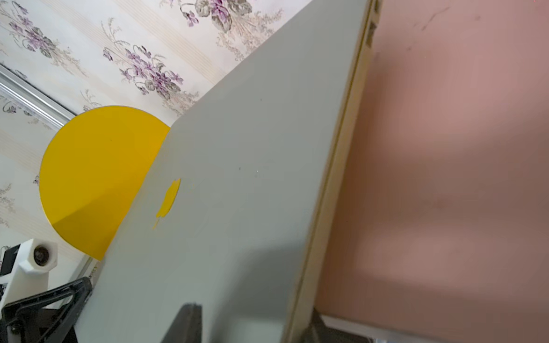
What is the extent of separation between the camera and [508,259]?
0.244 feet

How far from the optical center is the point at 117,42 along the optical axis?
0.438 m

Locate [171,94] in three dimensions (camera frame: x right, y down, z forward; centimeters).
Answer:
(-17.5, -12.2, 50.6)

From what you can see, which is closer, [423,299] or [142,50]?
[423,299]

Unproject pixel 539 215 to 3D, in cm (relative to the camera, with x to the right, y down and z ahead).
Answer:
(5.6, 0.8, 7.4)

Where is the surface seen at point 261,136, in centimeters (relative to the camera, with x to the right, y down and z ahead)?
(-0.6, -1.5, 13.7)

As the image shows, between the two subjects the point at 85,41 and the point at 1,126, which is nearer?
the point at 85,41

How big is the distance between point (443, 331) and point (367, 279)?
0.074 ft

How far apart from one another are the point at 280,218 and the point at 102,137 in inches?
15.59

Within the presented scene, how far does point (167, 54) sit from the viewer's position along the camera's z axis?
1.401ft

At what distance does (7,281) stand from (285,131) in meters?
0.358

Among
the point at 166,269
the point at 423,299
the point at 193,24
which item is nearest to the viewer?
the point at 423,299

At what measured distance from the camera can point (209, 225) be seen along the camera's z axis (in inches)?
5.44

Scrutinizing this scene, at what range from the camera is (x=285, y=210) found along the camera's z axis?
10.1 cm

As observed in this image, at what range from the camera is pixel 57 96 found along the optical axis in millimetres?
625

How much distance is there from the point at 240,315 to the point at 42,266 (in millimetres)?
339

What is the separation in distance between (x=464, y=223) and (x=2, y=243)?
31.04 inches

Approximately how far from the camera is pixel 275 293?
0.088m

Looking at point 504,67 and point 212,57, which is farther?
point 212,57

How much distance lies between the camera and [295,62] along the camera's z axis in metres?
0.144

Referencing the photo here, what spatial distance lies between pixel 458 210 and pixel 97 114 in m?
0.446

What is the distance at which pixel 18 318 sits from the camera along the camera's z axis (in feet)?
0.856

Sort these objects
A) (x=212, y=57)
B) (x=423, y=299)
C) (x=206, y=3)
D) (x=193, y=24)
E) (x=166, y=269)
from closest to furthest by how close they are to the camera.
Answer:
(x=423, y=299)
(x=166, y=269)
(x=206, y=3)
(x=193, y=24)
(x=212, y=57)
